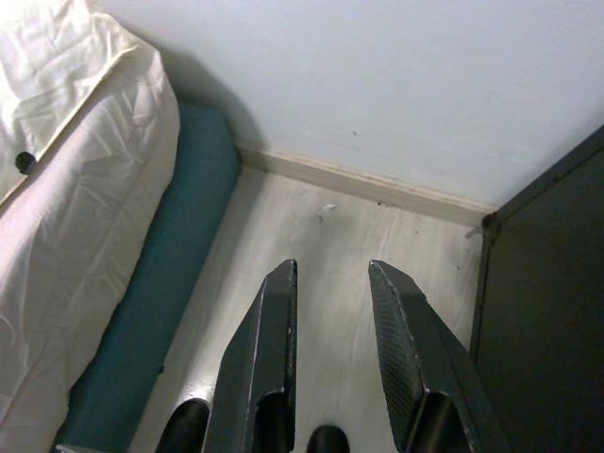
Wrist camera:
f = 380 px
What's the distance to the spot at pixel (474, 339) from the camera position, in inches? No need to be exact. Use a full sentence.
The distance from the camera to the spot at pixel (474, 339) is 24 inches.
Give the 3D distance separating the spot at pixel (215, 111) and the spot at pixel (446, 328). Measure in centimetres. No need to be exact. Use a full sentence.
distance from the spot at pixel (215, 111) to the spot at pixel (446, 328) is roughly 60 centimetres
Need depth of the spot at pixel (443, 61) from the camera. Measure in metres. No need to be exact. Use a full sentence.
The spot at pixel (443, 61) is at a depth of 0.42 metres.
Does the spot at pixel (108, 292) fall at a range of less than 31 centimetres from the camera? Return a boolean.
false
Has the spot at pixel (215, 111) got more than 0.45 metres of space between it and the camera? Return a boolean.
true
